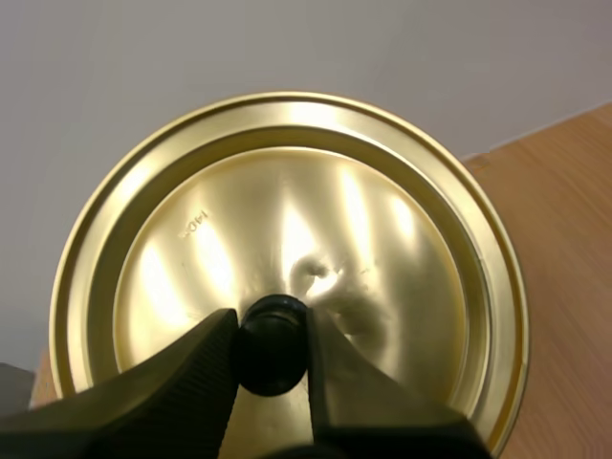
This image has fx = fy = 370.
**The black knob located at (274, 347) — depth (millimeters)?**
114mm

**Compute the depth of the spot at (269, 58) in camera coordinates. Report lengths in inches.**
12.1in

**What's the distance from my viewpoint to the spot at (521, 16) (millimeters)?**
339mm

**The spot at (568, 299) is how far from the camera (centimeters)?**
39.6cm

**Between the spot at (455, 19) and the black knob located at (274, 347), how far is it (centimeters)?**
33.5cm

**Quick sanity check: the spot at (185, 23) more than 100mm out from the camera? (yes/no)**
yes

